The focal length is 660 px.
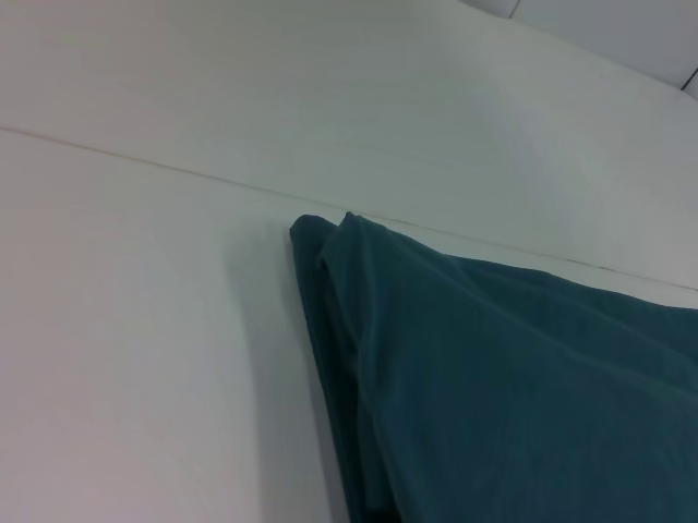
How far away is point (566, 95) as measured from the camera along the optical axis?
2.623ft

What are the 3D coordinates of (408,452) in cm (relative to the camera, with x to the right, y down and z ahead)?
(2.3, 6.5, 23.3)

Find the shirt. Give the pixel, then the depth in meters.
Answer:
(491, 371), 0.278 meters

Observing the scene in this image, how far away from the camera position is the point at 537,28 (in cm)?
99.0

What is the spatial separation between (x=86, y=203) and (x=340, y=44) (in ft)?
1.205

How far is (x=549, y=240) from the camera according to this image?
1.602 feet

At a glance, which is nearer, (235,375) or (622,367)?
(235,375)

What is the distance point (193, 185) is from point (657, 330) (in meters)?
0.317

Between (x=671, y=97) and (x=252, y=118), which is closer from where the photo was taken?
(x=252, y=118)

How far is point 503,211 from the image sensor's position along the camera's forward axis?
1.616 ft

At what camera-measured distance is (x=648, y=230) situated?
23.04 inches

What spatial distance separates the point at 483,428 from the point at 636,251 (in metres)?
0.346

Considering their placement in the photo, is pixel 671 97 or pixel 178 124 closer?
pixel 178 124

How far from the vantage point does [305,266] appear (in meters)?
0.334

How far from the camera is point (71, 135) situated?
0.342 m

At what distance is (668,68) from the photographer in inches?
43.03

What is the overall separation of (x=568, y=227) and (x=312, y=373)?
12.08 inches

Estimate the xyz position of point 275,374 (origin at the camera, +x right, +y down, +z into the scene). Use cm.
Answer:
(-2.8, 4.6, 28.0)
